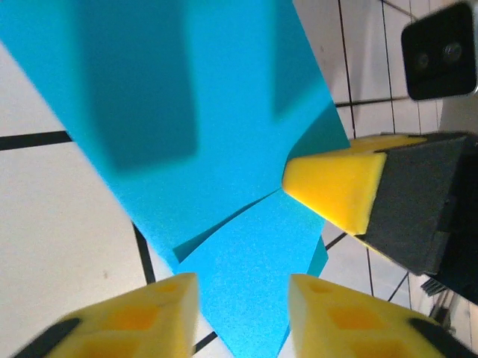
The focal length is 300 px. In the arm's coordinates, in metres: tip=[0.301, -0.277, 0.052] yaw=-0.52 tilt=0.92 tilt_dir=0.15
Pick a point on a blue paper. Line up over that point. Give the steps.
Blue paper: pixel (287, 238)
Spot straight below the gripper: (173, 267)
Gap right in the picture ~ 0.054 m
Gap up in the picture ~ 0.009 m
Picture right, in the arm's axes = (cos(yaw), sin(yaw)) = (cos(-0.52), sin(-0.52)) = (0.868, -0.497)
Picture up, in the arm's axes = (-sin(yaw), cos(yaw)) = (0.497, 0.868)
Move = gap right * picture right + gap up * picture up = 0.054 * (0.868, -0.497) + 0.009 * (0.497, 0.868) = (0.051, -0.019) m
New position = tip + move = (0.301, -0.277) + (0.051, -0.019) = (0.352, -0.296) m
Distance to move = sqrt(0.051**2 + (-0.019)**2) = 0.054 m
Lined up to begin with (within 0.02 m)? 0.054 >= 0.02, so no
